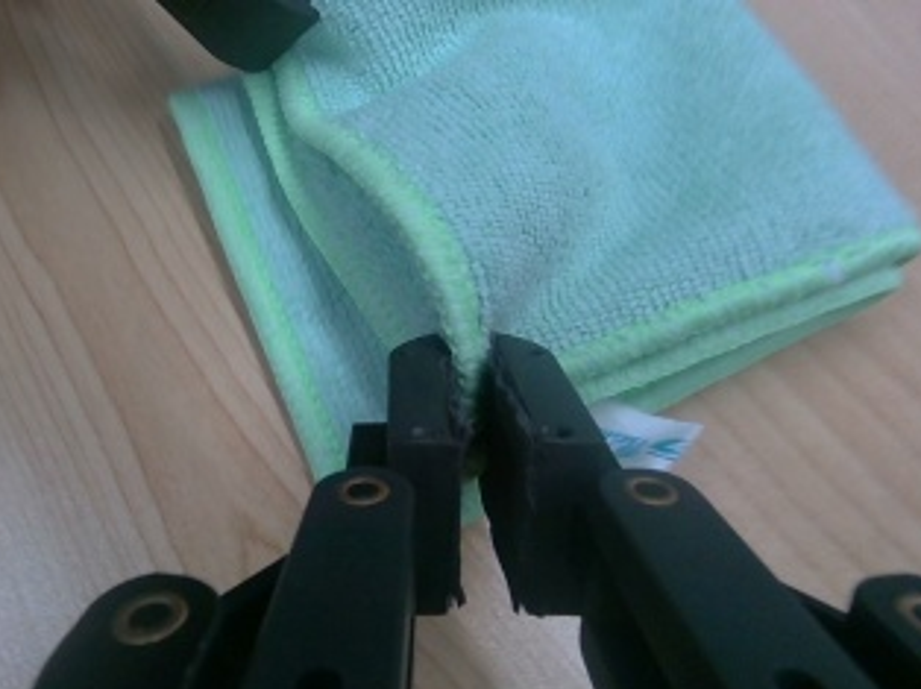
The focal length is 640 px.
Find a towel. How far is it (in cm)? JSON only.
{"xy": [567, 174], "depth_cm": 11.6}
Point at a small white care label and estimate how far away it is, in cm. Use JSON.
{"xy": [649, 441], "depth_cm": 10.8}
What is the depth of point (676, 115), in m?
0.136
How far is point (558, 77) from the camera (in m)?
0.131
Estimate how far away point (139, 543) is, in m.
0.119
